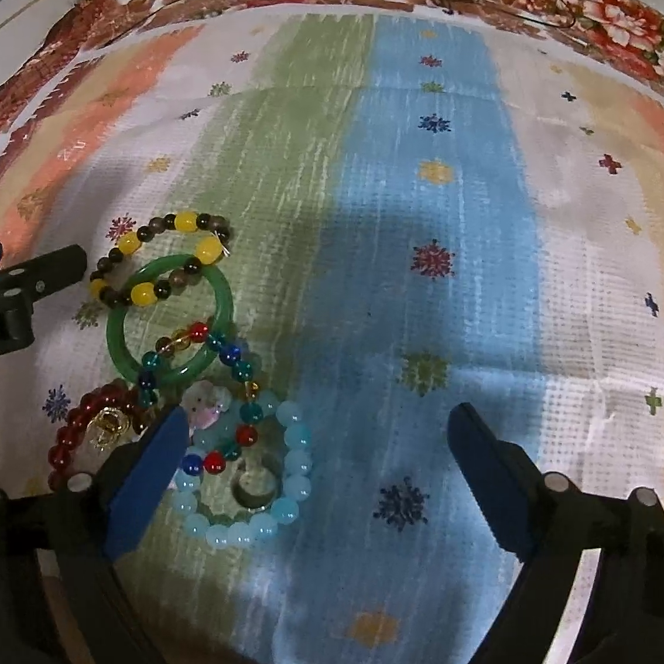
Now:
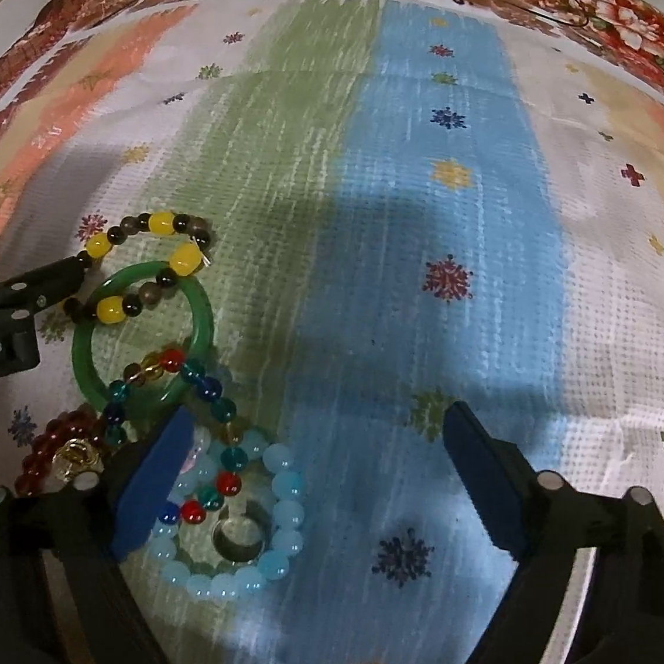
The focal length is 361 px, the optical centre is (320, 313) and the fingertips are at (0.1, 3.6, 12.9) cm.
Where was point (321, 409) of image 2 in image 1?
[325, 370]
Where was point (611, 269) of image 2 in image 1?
[584, 248]
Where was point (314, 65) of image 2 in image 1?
[315, 80]
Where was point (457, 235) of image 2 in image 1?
[440, 223]
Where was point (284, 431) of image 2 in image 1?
[294, 391]
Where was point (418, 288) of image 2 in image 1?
[407, 269]
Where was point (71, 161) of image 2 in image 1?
[98, 172]
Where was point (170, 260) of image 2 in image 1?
[194, 252]
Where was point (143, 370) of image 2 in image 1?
[173, 341]
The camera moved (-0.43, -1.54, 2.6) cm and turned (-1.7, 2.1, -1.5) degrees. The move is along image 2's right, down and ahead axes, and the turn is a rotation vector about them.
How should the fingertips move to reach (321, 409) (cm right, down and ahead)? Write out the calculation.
Match in image 1: (325, 370)
Lens distortion: small
Corrected for the turn = (325, 370) rotated by (1.7, -2.1, 1.5) degrees = (310, 359)
Parallax in y = 359 - 409 = -50 px
Pixels from centre = 359 - 313 = 46 px
Depth = (focal length × move down - pixels from centre × move ahead) / parallax = (361 × (-1.54) - 46 × 2.6) / (-50) = (-555.94 - 119.6) / (-50) = -675.54 / (-50) = 13.5 cm
Right of the camera = (x - centre x) × depth / focal length = (321 - 320) × 13.5 / 361 = 0.0 cm
Down from the camera = (y - centre y) × depth / focal length = (409 - 313) × 13.5 / 361 = 3.6 cm
From the fingertips = (right, down, depth) - fingertips = (0.0, 3.6, 13.5) - (0.1, 3.6, 12.9) = (-0.1, 0.0, 0.6) cm
If I closed now, would that point be between the fingertips? maybe
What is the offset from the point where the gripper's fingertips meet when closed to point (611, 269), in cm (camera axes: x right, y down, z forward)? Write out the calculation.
Match in image 1: (584, 248)
Lens distortion: too large to triangulate
Estimated depth ≈ 14.3 cm
Right of the camera ≈ 15.3 cm
Down from the camera ≈ -2.3 cm
From the fingertips = (right, down, depth) - fingertips = (15.3, -2.3, 14.3) - (0.1, 3.6, 12.9) = (15.2, -5.9, 1.4) cm
If I closed now, would that point be between the fingertips? no
